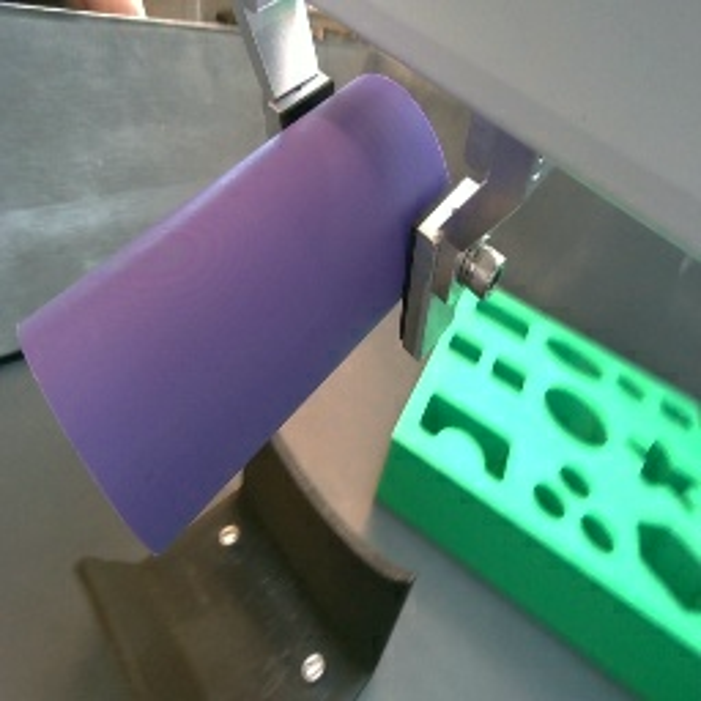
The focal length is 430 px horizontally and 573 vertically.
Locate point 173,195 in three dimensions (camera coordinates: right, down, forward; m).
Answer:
(-0.161, -0.111, 0.406)

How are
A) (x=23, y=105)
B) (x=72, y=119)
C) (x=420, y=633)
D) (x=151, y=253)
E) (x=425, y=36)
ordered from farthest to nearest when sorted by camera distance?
(x=72, y=119)
(x=23, y=105)
(x=420, y=633)
(x=151, y=253)
(x=425, y=36)

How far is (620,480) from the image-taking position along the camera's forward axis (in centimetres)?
30.8

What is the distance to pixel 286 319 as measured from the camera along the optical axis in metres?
0.109

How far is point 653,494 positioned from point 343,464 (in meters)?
0.226

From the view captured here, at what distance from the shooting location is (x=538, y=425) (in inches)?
12.82

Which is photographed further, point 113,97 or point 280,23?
point 113,97

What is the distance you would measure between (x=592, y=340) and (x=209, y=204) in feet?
1.696

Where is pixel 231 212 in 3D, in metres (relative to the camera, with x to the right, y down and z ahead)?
(-0.029, -0.027, 0.110)

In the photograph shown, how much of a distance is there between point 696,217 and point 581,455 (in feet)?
0.966

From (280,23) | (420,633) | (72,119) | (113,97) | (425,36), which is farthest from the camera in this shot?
(113,97)

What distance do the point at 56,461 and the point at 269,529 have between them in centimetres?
14.3

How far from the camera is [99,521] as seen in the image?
25.6 centimetres

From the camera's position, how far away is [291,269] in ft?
0.360

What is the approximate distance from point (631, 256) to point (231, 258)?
1.688 feet

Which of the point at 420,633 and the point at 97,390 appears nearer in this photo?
the point at 97,390

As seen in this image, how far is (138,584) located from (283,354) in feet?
0.577

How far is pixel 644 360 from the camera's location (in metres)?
0.476

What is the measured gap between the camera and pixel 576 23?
0.201 ft

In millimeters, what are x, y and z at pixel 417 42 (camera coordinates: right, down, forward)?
(14, -44, 81)

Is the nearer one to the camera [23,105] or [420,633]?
[420,633]

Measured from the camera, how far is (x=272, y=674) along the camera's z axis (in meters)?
0.220

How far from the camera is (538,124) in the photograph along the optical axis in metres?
0.071
